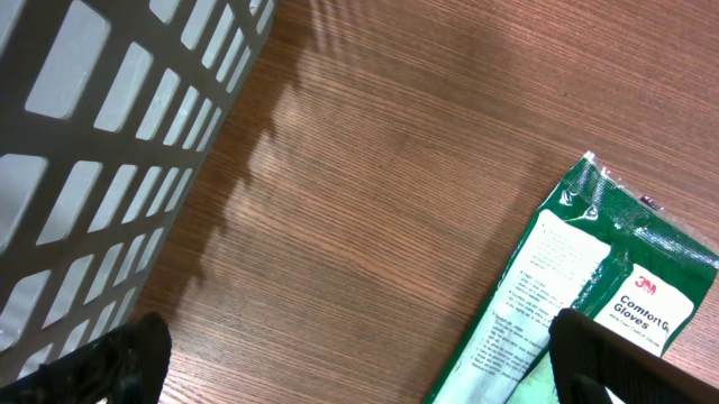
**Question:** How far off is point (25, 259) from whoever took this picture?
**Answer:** 11.2 cm

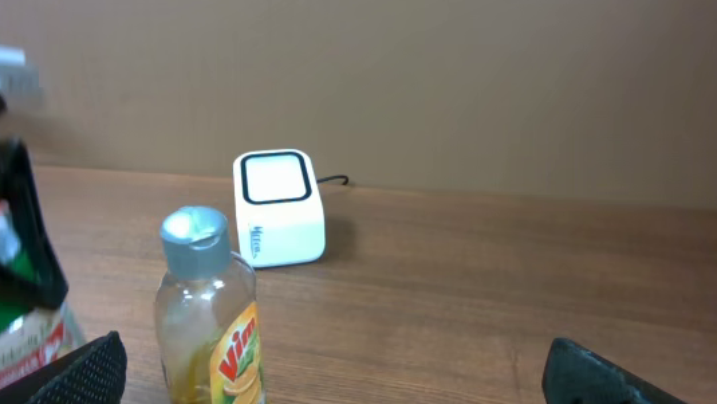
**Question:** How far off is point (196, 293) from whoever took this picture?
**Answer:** 20.3 cm

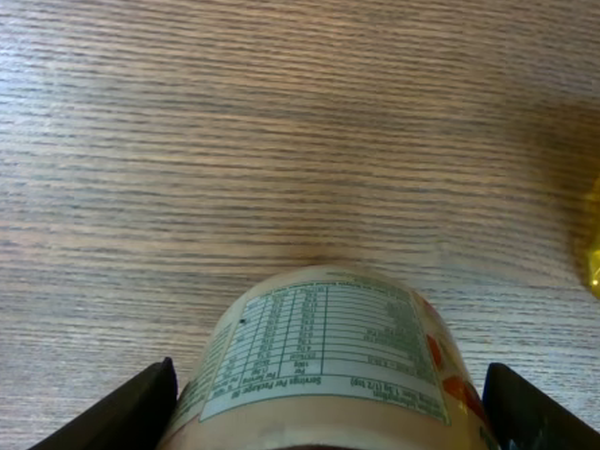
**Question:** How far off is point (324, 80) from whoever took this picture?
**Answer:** 13.4 cm

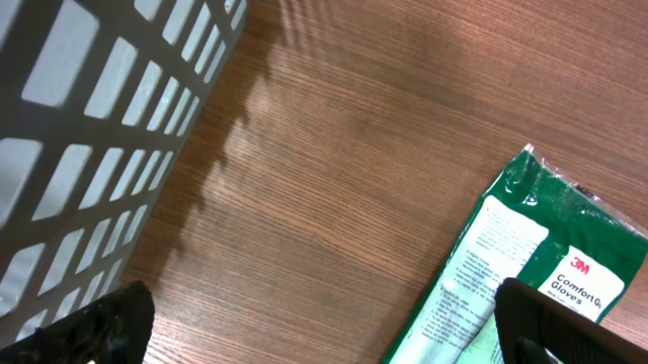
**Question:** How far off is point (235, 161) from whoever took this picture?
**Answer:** 24.9 cm

